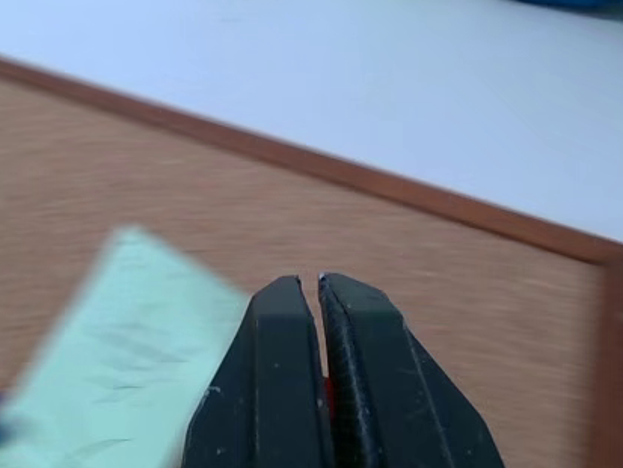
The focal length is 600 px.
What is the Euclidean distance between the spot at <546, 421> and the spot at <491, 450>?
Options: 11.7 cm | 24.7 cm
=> 11.7 cm
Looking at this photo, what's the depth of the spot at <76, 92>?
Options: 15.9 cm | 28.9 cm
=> 28.9 cm
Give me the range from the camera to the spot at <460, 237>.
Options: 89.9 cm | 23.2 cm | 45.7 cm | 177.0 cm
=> 23.2 cm
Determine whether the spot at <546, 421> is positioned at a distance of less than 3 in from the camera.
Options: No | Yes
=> No
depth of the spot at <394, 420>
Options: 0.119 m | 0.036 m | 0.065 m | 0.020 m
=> 0.065 m
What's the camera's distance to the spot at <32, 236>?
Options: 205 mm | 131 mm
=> 205 mm
